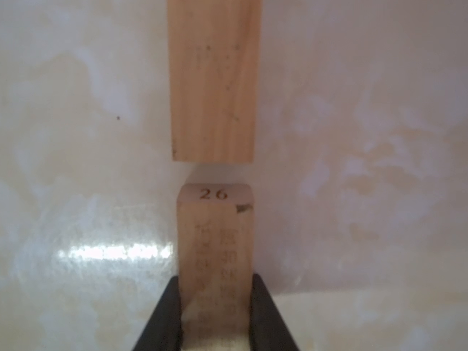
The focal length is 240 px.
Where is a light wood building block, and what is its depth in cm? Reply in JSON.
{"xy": [214, 233], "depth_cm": 7.5}
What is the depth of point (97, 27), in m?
0.075
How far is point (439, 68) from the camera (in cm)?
7.4
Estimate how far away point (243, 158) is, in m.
0.068
